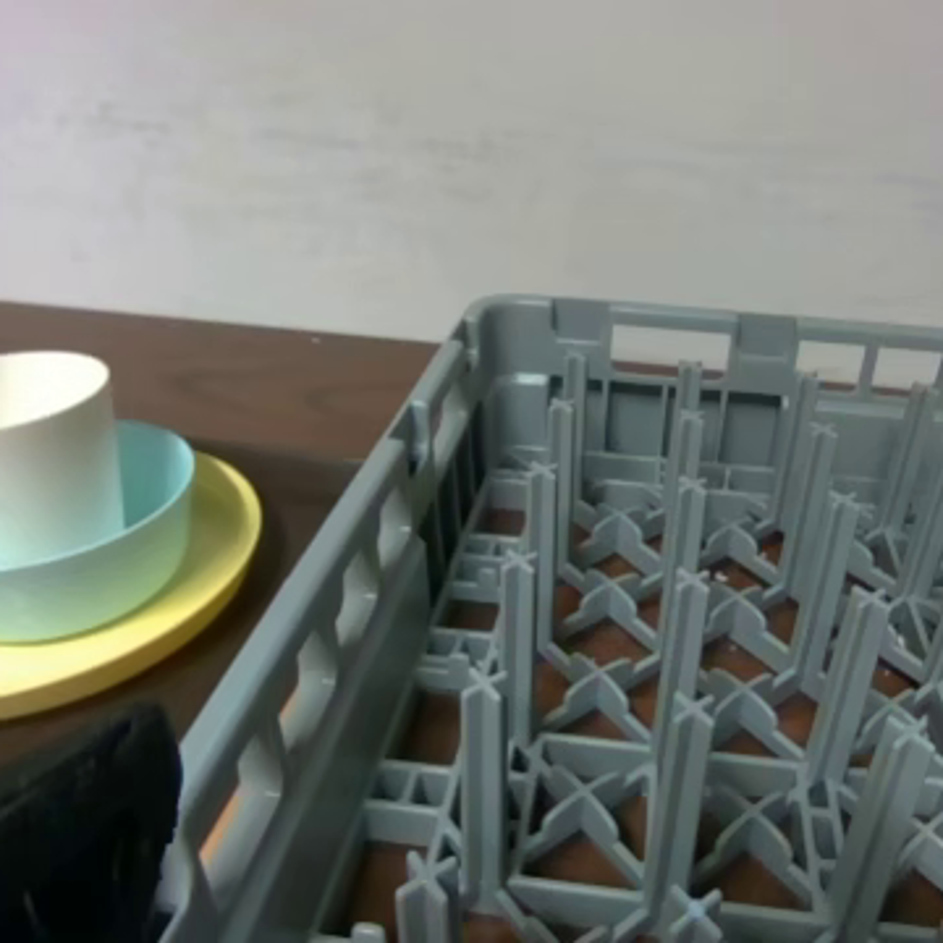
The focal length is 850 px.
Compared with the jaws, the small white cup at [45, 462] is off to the left.
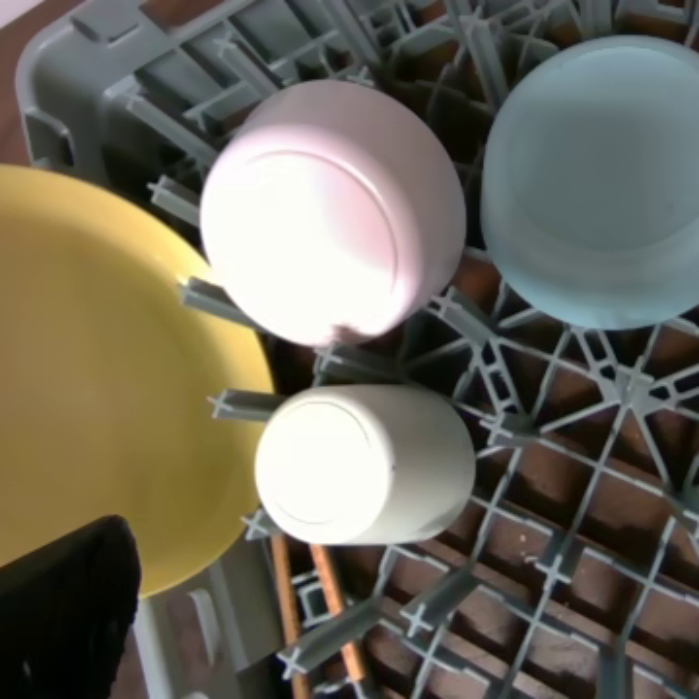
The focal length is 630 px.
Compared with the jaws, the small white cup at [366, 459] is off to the left.
